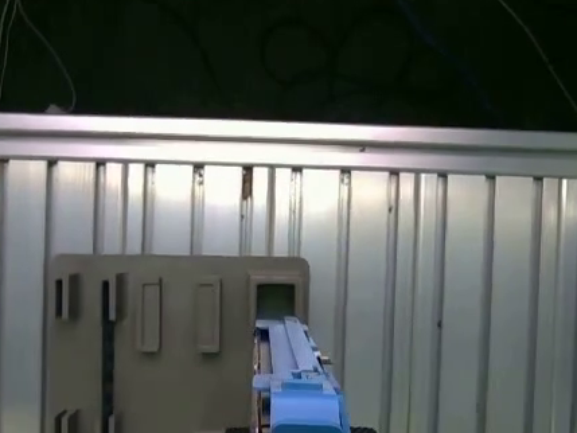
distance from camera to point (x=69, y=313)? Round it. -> approximately 39 centimeters
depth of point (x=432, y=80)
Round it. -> approximately 131 centimeters
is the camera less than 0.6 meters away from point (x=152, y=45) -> nope
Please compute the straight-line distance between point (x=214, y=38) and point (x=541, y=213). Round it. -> approximately 101 centimeters
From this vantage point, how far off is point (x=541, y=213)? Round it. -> approximately 45 centimeters
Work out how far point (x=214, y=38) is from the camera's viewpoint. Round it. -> approximately 129 centimeters
